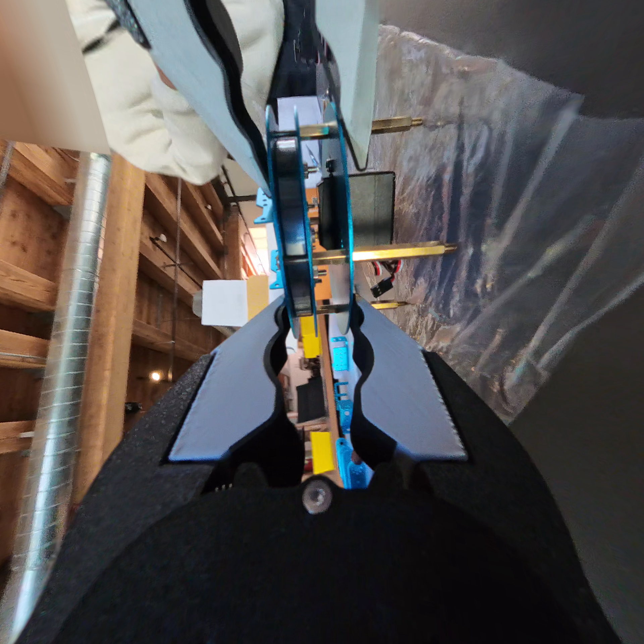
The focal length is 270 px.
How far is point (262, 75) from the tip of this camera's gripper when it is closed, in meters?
0.69

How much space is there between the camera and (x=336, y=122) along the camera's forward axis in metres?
0.11

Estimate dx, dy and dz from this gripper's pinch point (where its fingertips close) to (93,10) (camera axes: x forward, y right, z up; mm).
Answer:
(315, -395, 525)

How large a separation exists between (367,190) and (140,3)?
0.331 ft

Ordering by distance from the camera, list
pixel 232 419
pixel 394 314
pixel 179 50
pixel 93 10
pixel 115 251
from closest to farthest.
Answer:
pixel 232 419
pixel 179 50
pixel 394 314
pixel 93 10
pixel 115 251

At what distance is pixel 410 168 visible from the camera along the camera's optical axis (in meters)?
0.16

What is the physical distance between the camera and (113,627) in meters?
0.04

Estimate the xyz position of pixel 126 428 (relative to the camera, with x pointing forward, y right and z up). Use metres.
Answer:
(3.293, -2.385, -1.298)

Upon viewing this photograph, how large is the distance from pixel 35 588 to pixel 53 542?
0.799 ft

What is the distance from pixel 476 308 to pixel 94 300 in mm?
3268

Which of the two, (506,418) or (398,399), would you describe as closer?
(398,399)

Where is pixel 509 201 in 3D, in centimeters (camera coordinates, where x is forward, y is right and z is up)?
(8.7, 6.0, 3.9)

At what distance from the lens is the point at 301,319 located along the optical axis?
1.36 metres

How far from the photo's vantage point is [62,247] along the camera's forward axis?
2.99m

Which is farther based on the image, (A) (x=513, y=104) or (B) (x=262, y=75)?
(B) (x=262, y=75)

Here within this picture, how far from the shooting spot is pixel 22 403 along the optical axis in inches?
95.61

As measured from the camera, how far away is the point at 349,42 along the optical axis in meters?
0.09

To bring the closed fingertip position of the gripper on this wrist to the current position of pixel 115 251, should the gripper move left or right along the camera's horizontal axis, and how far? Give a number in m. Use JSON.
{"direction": "left", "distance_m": 2.253}

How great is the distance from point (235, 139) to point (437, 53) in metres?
0.10

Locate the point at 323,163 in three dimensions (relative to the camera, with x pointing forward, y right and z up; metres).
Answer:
(0.138, 0.001, 0.081)

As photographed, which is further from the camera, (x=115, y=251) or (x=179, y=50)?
(x=115, y=251)

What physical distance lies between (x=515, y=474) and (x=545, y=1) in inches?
4.58

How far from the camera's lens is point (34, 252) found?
2678 millimetres

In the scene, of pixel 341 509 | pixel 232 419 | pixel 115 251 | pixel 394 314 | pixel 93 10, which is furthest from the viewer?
pixel 115 251

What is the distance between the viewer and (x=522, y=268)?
0.09m

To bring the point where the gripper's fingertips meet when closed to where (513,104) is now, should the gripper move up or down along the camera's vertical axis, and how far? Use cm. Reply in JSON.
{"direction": "up", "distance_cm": 5.1}

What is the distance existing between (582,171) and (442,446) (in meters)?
0.07
